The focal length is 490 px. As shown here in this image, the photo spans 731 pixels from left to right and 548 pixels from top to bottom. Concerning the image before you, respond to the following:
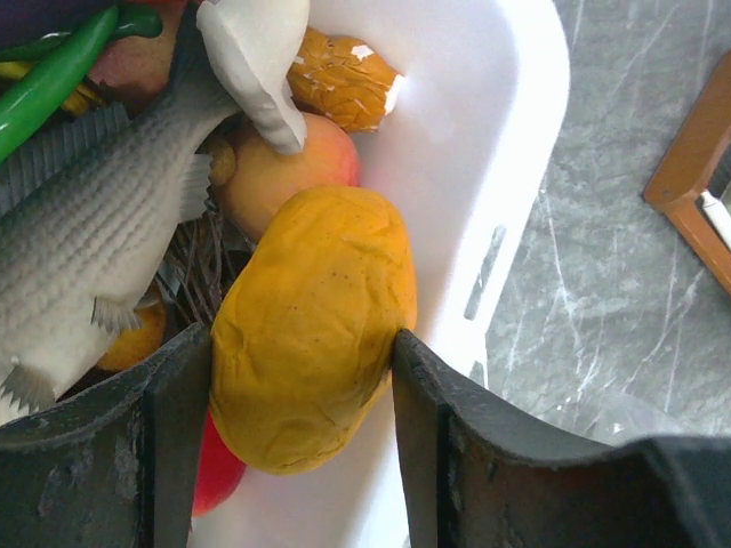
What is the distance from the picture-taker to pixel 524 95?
0.613ft

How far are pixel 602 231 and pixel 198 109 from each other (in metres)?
0.344

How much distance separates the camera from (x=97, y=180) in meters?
0.170

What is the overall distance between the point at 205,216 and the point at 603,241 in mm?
333

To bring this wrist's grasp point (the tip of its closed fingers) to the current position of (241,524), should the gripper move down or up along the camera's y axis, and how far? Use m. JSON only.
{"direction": "down", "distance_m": 0.097}

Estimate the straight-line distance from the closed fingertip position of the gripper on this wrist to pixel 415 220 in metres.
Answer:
0.079

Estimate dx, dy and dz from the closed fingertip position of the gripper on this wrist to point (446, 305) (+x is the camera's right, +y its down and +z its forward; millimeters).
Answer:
(46, -7, 27)

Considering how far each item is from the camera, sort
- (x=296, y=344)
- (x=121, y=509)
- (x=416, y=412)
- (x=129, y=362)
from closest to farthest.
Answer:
(x=121, y=509), (x=416, y=412), (x=296, y=344), (x=129, y=362)

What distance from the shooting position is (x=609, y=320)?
1.383 ft

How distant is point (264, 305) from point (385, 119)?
15.8cm

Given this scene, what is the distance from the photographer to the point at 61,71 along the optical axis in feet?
0.534

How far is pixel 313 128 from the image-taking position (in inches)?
9.15

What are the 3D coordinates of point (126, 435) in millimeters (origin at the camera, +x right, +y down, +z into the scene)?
(-39, 26, 77)

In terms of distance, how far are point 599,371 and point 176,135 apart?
378 mm

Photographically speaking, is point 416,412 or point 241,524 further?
point 241,524

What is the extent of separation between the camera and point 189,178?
0.186 meters

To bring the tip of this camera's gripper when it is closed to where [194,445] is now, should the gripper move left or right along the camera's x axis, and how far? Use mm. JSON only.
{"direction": "left", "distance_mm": 23}

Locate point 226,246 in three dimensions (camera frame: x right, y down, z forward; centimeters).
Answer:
(-6.5, -1.3, 22.5)

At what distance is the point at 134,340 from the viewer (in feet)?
0.675

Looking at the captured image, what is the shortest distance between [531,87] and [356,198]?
90 millimetres

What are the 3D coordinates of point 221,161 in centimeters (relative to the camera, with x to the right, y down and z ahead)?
(-6.5, -5.0, 21.5)

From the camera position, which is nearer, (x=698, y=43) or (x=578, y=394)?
(x=578, y=394)

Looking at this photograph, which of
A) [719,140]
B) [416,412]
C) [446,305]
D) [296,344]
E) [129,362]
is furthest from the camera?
[719,140]

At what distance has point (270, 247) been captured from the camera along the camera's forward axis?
14.0cm

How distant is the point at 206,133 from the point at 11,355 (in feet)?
0.344

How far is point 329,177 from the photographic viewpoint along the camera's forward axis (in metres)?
0.229

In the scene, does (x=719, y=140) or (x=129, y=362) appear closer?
(x=129, y=362)
